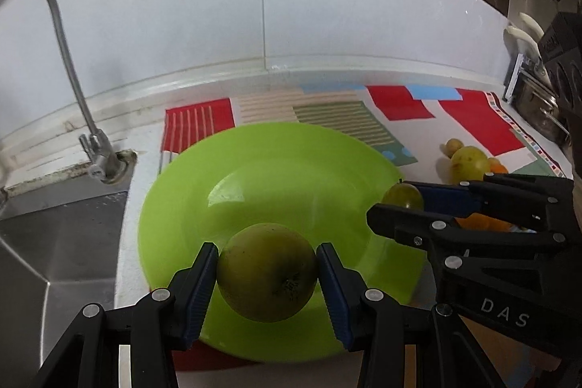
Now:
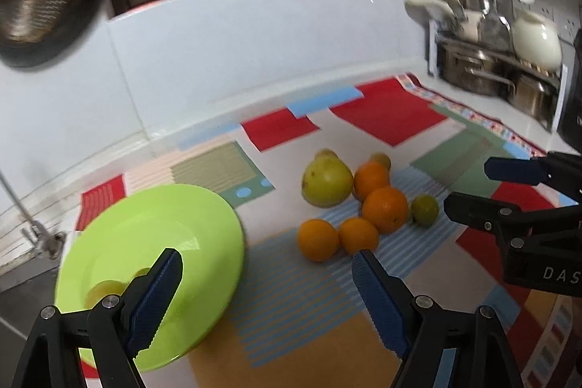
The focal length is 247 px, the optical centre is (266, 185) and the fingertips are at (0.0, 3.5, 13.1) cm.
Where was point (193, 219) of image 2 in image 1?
[350, 172]
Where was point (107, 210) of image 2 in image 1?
[215, 135]
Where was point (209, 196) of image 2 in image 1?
[366, 150]
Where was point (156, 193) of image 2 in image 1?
[290, 130]
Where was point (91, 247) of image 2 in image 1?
[194, 174]
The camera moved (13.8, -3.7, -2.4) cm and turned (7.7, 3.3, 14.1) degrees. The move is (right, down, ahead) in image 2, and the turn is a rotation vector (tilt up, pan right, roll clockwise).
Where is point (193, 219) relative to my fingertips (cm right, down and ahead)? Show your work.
Same point in image 1: (350, 172)
Lens distortion: small
With the camera's turn undone = (350, 172) rotated by (-7.7, -3.3, -14.1) degrees = (333, 187)
Disparity in x = 333 - 193 = 140 px
Pixels from centre = 333 - 266 = 67 px
Depth = (focal length · move right - pixels from centre · move ahead) / disparity = (247 · 13.8 - 67 · (-2.4)) / 140 = (3408.6 - (-160.8)) / 140 = 3569.4 / 140 = 25.5 cm
Right of the camera ≈ -7.8 cm
Down from the camera ≈ 3.7 cm
From the fingertips = (right, down, depth) - fingertips = (-7.8, 3.7, 25.5) - (0.0, 3.5, 13.1) = (-7.8, 0.2, 12.4) cm
Would the fingertips close on that exact spot? no
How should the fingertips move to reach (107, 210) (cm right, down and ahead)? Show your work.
Same point in image 1: (215, 135)
Lens distortion: too large to triangulate
Depth ≈ 27.1 cm
Right of the camera ≈ -20.6 cm
Down from the camera ≈ 3.3 cm
From the fingertips = (right, down, depth) - fingertips = (-20.6, 3.3, 27.1) - (0.0, 3.5, 13.1) = (-20.6, -0.2, 14.0) cm
Would the fingertips close on that exact spot? no
